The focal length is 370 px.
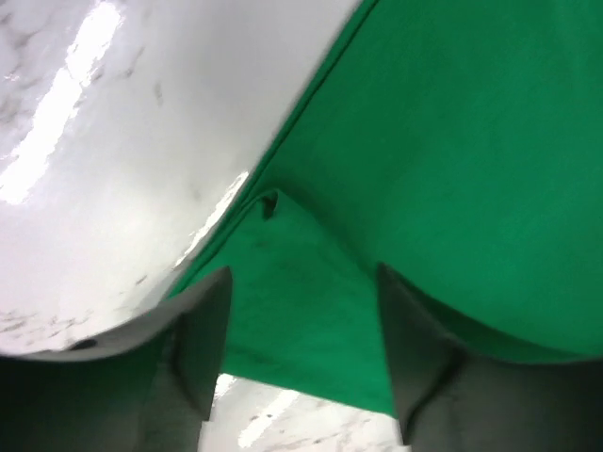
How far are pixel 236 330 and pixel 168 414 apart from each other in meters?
0.141

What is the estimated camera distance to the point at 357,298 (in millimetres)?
237

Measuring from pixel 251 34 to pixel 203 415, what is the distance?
13.7 centimetres

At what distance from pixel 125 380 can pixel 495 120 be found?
0.697 feet

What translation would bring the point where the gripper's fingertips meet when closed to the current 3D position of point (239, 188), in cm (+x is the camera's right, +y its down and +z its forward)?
(-3.0, -3.7, 2.7)

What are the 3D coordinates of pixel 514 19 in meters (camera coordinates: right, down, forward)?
(0.100, -0.101, 0.176)

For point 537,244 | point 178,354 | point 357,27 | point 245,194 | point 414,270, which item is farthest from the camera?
point 537,244

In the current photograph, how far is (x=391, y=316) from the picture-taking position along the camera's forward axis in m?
0.123

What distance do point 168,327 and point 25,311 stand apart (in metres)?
0.137

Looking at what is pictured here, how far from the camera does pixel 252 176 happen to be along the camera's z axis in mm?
176

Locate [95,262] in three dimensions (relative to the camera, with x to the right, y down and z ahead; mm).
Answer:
(-99, 16, 173)

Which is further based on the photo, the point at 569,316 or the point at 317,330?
the point at 569,316

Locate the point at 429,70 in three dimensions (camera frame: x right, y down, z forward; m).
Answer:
(0.059, -0.076, 0.176)

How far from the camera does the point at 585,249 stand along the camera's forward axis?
0.292m

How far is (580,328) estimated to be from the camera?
0.357 metres

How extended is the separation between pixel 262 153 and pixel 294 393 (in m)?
0.186

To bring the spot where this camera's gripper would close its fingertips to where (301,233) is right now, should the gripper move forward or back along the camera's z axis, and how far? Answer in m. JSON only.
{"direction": "forward", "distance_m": 0.050}

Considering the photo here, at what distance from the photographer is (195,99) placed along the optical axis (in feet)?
0.495

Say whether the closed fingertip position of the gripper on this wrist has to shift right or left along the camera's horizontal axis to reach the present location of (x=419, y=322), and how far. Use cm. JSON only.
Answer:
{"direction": "right", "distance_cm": 3.0}

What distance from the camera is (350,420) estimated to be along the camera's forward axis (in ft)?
1.036

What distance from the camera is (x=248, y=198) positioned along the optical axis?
180mm

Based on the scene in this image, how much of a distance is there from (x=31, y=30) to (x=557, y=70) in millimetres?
242

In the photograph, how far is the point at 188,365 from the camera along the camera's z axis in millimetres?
94

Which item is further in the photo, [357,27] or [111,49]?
[357,27]

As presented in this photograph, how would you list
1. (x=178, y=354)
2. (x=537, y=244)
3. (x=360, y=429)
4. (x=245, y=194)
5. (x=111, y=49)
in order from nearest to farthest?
(x=178, y=354), (x=111, y=49), (x=245, y=194), (x=537, y=244), (x=360, y=429)

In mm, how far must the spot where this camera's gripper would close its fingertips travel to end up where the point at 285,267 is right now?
60

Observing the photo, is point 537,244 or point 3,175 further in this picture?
point 537,244
